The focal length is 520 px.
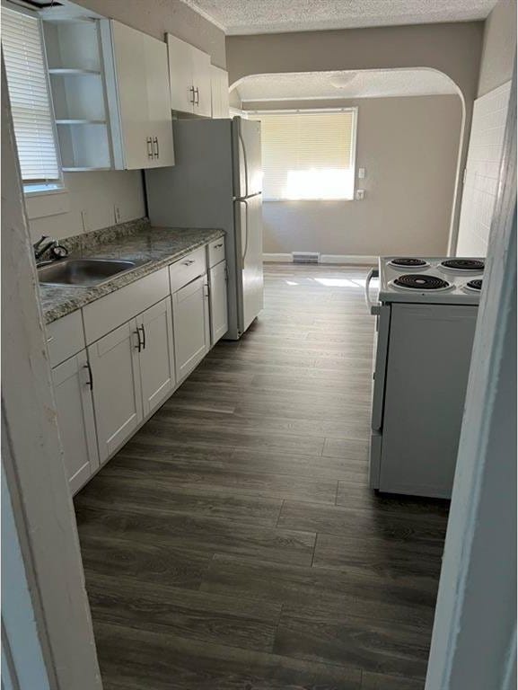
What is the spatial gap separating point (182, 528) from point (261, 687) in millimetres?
767

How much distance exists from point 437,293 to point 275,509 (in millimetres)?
1140

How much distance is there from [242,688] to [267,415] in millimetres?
1691

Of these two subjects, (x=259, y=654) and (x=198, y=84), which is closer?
(x=259, y=654)

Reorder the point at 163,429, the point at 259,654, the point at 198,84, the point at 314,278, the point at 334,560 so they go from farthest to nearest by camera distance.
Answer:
the point at 314,278 → the point at 198,84 → the point at 163,429 → the point at 334,560 → the point at 259,654

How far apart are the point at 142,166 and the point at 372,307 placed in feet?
6.20

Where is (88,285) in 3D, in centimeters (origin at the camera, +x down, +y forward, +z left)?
(-26, 229, 75)

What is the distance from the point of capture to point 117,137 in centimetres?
293

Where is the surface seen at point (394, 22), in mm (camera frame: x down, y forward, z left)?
(-2666, 4285, -1120)

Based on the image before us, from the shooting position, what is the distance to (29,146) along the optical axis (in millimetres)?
2715

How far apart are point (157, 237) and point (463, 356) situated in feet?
7.55

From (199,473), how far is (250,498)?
1.03 ft

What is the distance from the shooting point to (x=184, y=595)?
5.95 ft

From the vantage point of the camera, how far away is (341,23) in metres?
4.34

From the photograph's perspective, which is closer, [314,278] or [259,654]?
[259,654]

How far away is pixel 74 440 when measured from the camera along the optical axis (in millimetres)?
2148

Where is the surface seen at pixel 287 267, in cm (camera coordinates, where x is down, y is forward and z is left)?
(-109, 726, -40)

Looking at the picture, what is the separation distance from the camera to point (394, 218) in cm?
716

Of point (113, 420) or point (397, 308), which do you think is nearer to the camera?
point (397, 308)

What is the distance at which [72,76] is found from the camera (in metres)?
2.90

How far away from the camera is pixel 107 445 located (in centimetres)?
243

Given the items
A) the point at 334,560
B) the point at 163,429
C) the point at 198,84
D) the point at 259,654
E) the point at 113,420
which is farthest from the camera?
the point at 198,84

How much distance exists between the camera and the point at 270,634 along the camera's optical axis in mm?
1657
